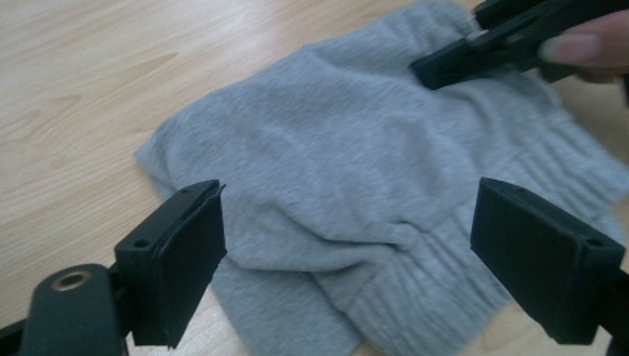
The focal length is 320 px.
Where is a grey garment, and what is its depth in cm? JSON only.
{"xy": [350, 153], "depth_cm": 19.1}
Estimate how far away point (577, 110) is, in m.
0.247
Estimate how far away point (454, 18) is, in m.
0.208
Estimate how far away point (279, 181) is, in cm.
17.8
